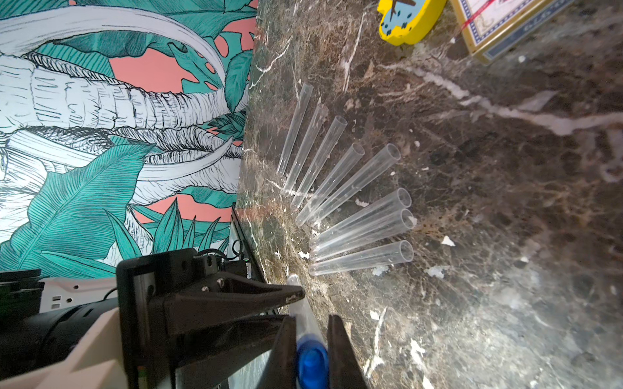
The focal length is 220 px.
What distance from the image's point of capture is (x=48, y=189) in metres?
0.54

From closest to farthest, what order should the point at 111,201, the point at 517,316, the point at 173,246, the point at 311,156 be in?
the point at 517,316 < the point at 311,156 < the point at 111,201 < the point at 173,246

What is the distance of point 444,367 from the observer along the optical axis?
0.15 metres

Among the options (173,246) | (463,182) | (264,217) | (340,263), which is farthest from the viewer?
(173,246)

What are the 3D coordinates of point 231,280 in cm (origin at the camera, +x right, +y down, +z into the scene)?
(-6.3, 6.3, 16.9)

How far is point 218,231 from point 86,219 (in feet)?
1.14

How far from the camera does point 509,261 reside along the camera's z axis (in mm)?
120

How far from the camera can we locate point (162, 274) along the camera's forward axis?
0.14 m

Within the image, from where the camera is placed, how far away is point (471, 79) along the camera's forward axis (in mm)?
142

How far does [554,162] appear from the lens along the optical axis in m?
0.11

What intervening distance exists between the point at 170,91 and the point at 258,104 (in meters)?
0.26

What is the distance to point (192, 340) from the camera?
13.8 centimetres

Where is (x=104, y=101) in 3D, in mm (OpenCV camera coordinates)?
(-509, -213, 539)

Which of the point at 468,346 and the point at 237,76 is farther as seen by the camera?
the point at 237,76

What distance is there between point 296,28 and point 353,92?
217 mm

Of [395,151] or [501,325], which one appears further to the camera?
[395,151]

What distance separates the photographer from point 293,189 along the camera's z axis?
1.171 feet

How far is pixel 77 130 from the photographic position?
0.53 meters

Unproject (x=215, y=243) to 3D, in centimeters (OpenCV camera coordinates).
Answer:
(-35.1, 16.7, 79.5)

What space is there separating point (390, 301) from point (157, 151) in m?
0.70

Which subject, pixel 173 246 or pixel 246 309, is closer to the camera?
pixel 246 309

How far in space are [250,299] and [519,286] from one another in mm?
149

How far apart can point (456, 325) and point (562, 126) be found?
11.6 centimetres
